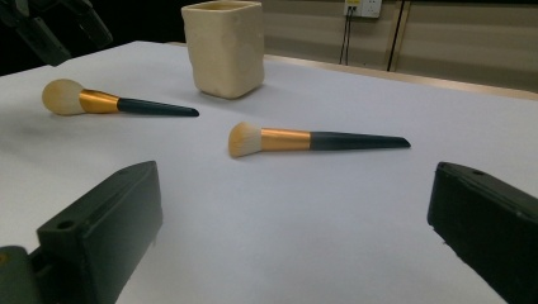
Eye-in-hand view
Which direction word would guide someone correctly about where the brush located at (70, 99) is relative to the copper ferrule located at (281, 139), left or right? -> left
Which direction, right or left, would the dark tapered handle located at (325, 141) need to go to end up on the other side of the brush located at (70, 99) as seen by the camera? -> left
